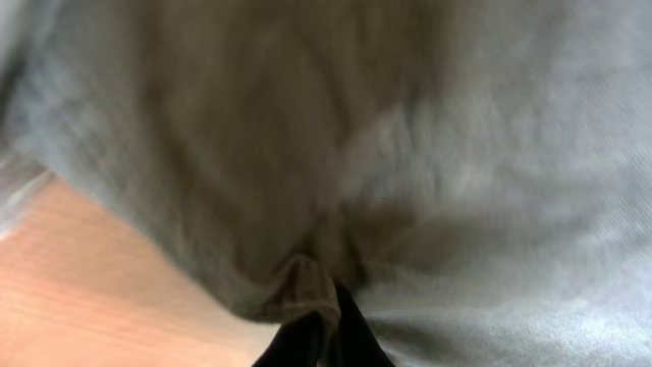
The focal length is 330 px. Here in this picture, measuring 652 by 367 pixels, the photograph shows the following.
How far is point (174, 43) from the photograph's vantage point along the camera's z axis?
3.70 inches

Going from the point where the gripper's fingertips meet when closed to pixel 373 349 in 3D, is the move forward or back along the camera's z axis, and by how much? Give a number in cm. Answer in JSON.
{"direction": "back", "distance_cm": 3.5}

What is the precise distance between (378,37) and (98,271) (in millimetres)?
118

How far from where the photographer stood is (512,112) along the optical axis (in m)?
0.091

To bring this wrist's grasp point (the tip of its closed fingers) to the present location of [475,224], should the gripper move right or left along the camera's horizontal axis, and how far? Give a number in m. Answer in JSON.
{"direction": "right", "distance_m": 0.046}

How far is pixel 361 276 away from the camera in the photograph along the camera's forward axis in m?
0.102

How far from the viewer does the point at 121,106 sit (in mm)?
101

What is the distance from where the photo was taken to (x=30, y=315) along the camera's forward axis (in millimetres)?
129

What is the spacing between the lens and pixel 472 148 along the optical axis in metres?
0.095

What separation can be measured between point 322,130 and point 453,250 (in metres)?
0.054

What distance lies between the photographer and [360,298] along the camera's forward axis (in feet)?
0.336

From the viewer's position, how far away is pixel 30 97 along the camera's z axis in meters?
0.100

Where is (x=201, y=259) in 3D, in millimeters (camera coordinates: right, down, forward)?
(-42, 25, 109)

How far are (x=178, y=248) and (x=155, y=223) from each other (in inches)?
0.43

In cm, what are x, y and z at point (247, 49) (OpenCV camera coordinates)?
(-2.2, -3.8, 9.2)

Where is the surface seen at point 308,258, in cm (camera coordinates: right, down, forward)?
(-0.6, 2.3, 10.4)

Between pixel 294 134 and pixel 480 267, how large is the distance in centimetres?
7.0

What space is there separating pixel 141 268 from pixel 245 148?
5.6 centimetres

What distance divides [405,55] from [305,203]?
5.1 centimetres

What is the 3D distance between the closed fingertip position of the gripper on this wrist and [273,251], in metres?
0.023

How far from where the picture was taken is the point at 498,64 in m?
0.088

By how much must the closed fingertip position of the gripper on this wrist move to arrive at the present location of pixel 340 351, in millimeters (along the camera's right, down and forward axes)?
(3, -3, -35)
